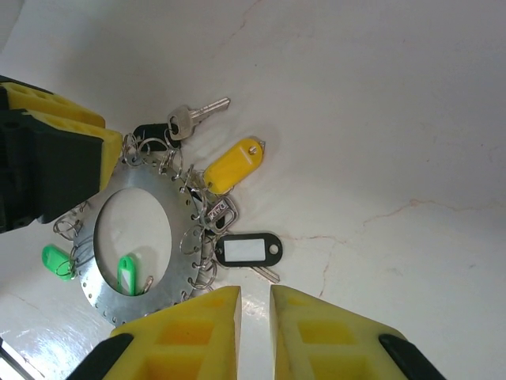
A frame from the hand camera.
1. The yellow tag @ (233, 164) — real length? Reply in plain English.
About 5 cm.
2. how far away is the black-framed label tag @ (249, 249) from the camera in this shot
Reply in plain English.
It's about 21 cm away.
